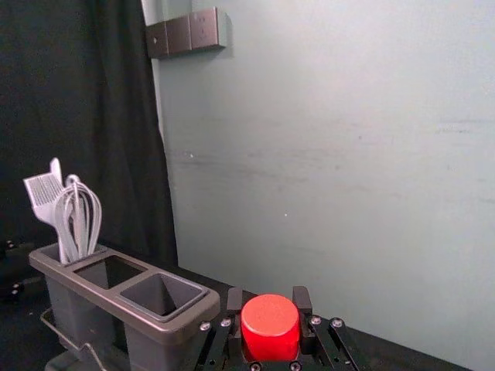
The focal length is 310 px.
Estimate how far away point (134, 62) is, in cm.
85.4
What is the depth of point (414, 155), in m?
0.60
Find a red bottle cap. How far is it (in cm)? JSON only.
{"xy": [271, 328], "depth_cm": 12.3}
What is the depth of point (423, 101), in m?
0.57
